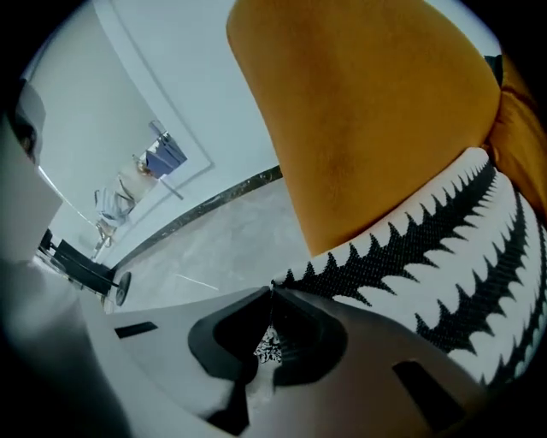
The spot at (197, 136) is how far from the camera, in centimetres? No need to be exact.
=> 61 cm
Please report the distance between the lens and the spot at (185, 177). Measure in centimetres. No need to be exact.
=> 77 cm
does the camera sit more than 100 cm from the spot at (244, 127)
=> no
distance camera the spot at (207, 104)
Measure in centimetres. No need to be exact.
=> 50 cm
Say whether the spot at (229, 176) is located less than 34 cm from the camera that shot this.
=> no
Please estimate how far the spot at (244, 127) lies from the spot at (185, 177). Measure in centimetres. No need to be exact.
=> 51 cm
